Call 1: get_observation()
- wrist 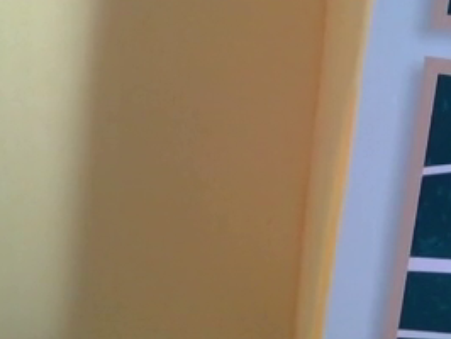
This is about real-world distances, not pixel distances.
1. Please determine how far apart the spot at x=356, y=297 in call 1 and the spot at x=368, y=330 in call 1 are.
2.7 centimetres
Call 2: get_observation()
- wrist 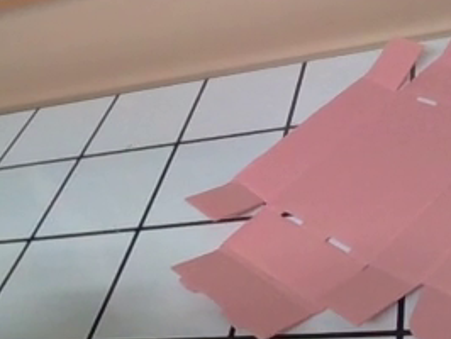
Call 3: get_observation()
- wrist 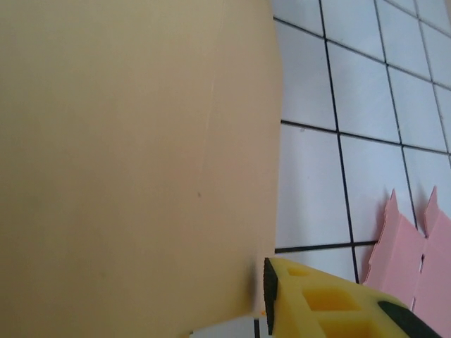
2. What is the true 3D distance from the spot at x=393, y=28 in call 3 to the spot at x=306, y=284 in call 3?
40.0 centimetres
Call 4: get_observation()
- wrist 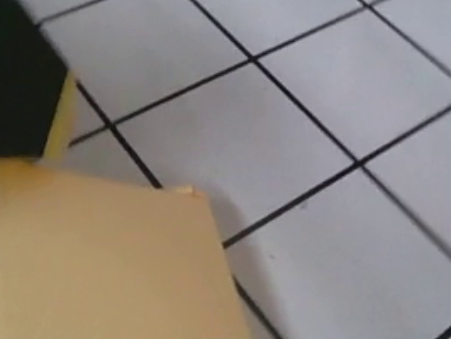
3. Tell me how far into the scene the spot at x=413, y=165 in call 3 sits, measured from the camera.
30.3 centimetres
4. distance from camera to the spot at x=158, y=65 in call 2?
70.3 centimetres
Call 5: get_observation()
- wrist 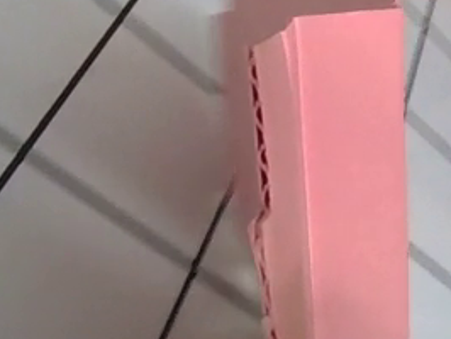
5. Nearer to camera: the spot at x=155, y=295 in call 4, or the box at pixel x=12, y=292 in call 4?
The box at pixel x=12, y=292 in call 4
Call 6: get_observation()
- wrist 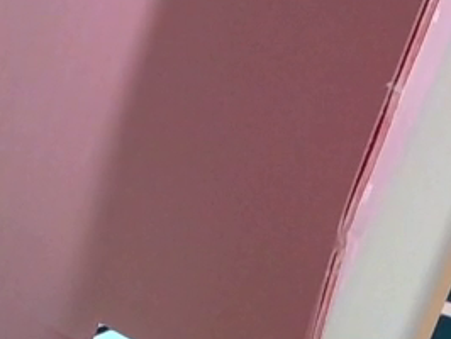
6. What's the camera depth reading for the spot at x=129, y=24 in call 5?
36.6 centimetres
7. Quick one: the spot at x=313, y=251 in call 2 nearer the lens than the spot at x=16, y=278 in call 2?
Yes
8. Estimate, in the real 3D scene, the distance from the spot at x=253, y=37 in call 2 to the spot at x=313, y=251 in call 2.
29.3 centimetres
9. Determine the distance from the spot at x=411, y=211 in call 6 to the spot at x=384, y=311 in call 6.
8.5 centimetres
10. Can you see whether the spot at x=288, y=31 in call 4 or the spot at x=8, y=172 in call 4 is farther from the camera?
The spot at x=288, y=31 in call 4
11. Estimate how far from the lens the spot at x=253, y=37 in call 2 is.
65.2 centimetres
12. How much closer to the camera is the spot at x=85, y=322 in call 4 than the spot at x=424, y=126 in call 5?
25.9 centimetres
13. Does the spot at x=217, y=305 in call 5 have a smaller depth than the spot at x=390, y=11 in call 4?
Yes
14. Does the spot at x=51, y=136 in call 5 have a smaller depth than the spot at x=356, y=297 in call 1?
Yes
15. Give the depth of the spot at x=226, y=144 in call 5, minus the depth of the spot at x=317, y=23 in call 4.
-6.5 centimetres
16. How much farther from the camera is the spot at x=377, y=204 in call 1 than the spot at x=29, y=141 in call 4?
27.3 centimetres
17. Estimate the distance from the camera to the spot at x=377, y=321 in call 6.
54.7 centimetres
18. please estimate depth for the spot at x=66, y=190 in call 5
31.6 centimetres
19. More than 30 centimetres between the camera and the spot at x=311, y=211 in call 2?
Yes
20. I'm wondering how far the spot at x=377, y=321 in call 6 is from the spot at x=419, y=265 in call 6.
5.9 centimetres
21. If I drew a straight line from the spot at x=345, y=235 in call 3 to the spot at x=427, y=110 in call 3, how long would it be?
23.3 centimetres
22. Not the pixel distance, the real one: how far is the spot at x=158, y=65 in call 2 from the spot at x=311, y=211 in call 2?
31.2 centimetres
